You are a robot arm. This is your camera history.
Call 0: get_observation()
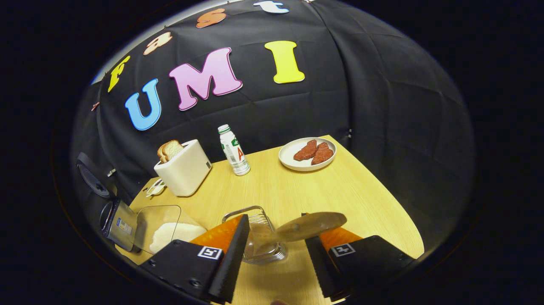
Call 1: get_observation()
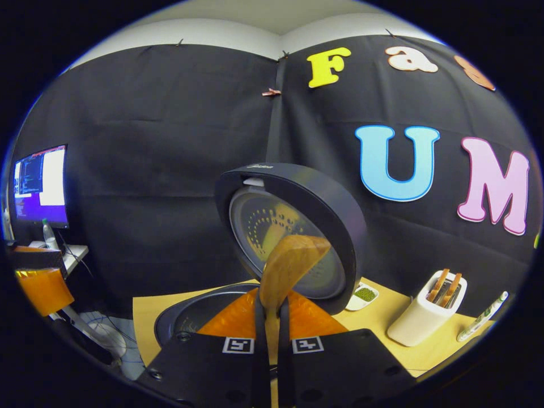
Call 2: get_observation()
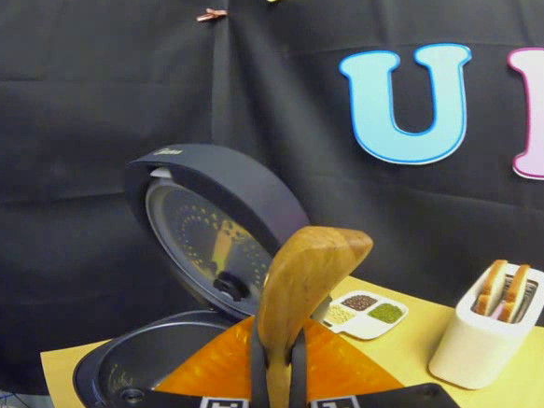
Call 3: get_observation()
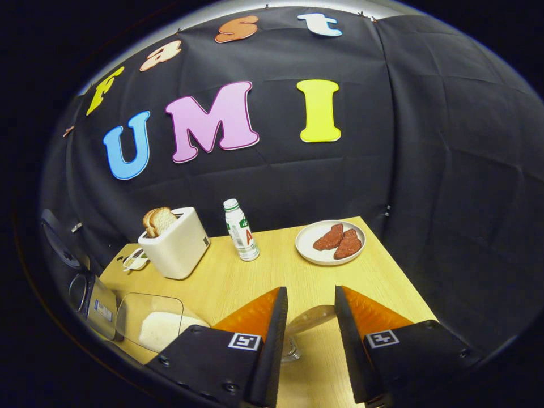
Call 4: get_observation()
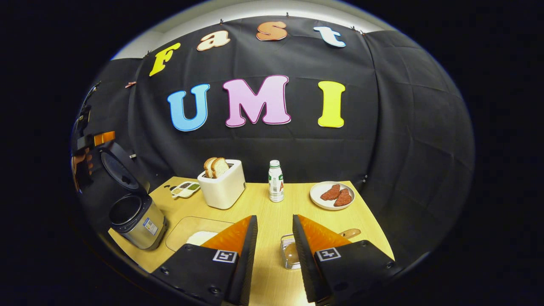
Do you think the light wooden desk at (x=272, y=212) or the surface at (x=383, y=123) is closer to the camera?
The nearer one is the light wooden desk at (x=272, y=212).
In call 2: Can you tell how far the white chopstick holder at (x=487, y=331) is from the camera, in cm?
The white chopstick holder at (x=487, y=331) sits about 28.1 cm away.
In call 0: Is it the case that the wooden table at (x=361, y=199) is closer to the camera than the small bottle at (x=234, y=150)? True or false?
True.
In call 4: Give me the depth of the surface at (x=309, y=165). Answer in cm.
The camera is 78.1 cm from the surface at (x=309, y=165).
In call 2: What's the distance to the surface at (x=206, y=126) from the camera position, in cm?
It's about 103.6 cm away.
